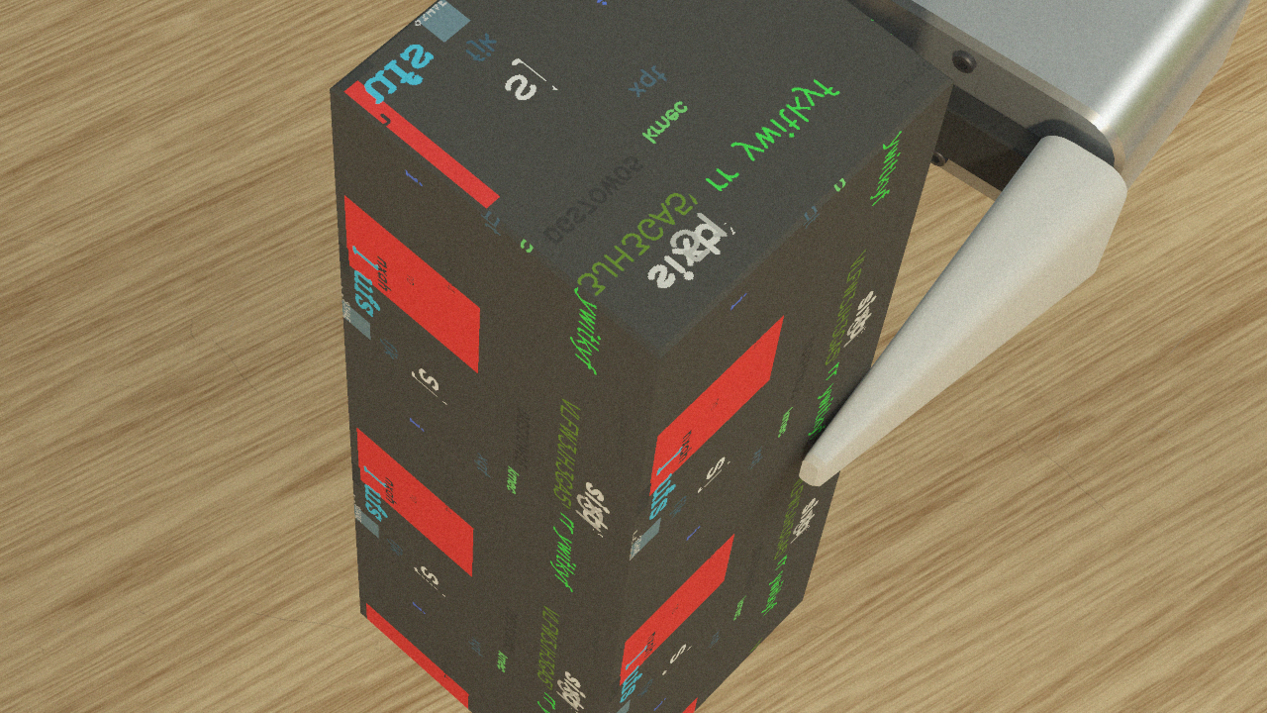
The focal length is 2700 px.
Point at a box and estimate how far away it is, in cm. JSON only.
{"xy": [611, 326], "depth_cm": 40.2}
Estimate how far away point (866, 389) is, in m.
0.503
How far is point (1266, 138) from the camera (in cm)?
99.5
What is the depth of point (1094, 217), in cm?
51.7
